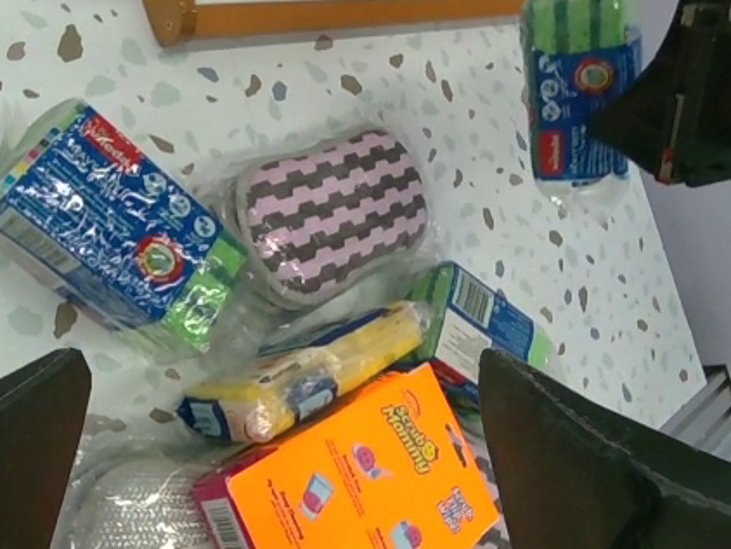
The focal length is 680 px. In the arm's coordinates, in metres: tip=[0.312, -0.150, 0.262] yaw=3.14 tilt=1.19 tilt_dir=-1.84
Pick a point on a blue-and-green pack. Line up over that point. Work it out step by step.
Blue-and-green pack: pixel (108, 245)
Spot straight below the gripper: (23, 402)
Offset right in the image ≈ 0.015 m
Offset up in the image ≈ 0.070 m
Image right, in the arm's axes = (cos(yaw), sin(yaw)) = (cos(3.14), sin(3.14)) = (-1.000, 0.002)
Image up, in the arm's axes = (-sin(yaw), cos(yaw)) = (-0.002, -1.000)
Move = offset right * image right + offset up * image up = 0.015 * (-1.000, 0.002) + 0.070 * (-0.002, -1.000) = (-0.015, -0.070) m
New position = tip + move = (0.312, -0.150) + (-0.015, -0.070) = (0.297, -0.220) m
Length of the move = sqrt((-0.015)^2 + (-0.070)^2) = 0.072 m
Lined up already (within 0.02 m)? 0.072 >= 0.02, so no
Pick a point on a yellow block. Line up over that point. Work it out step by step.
Yellow block: pixel (298, 374)
Spot straight below the gripper: (23, 402)
Offset right in the image ≈ 0.118 m
Offset up in the image ≈ 0.015 m
Image right, in the arm's axes = (cos(yaw), sin(yaw)) = (cos(3.14), sin(3.14)) = (-1.000, 0.002)
Image up, in the arm's axes = (-sin(yaw), cos(yaw)) = (-0.002, -1.000)
Move = offset right * image right + offset up * image up = 0.118 * (-1.000, 0.002) + 0.015 * (-0.002, -1.000) = (-0.118, -0.015) m
New position = tip + move = (0.312, -0.150) + (-0.118, -0.015) = (0.194, -0.165) m
Length of the move = sqrt((-0.118)^2 + (-0.015)^2) = 0.119 m
Lined up already (within 0.02 m)? 0.119 >= 0.02, so no
